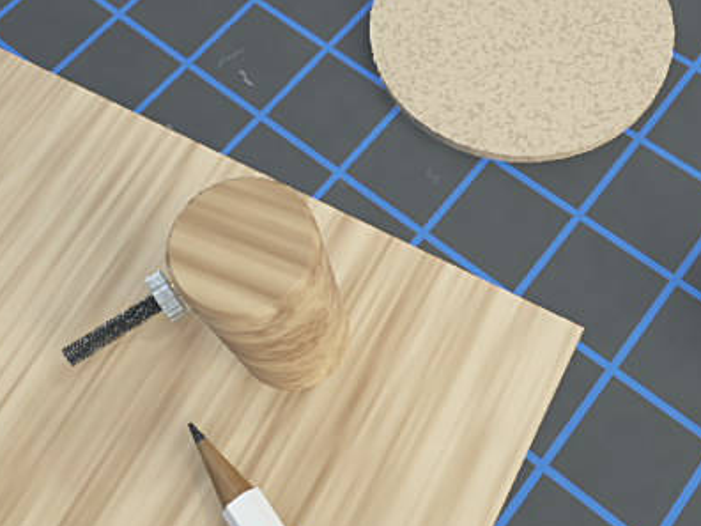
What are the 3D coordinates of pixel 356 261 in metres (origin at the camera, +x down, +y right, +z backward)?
(-0.001, 0.002, -0.227)

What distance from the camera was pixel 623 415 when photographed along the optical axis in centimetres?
20.5

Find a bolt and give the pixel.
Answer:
[128,319]

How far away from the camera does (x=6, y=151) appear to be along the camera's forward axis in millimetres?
250

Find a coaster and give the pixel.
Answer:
[521,34]

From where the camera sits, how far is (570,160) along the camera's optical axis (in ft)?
0.762

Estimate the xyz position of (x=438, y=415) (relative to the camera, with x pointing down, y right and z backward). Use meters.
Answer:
(0.040, 0.023, -0.209)

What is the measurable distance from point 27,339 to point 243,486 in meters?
0.076

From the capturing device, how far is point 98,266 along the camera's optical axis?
0.233 metres

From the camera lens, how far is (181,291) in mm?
157

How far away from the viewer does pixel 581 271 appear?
220mm

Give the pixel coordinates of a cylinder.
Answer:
(261, 280)

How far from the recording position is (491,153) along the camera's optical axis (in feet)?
0.760

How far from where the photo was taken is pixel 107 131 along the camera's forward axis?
0.818 feet

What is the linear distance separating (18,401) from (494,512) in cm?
12.9
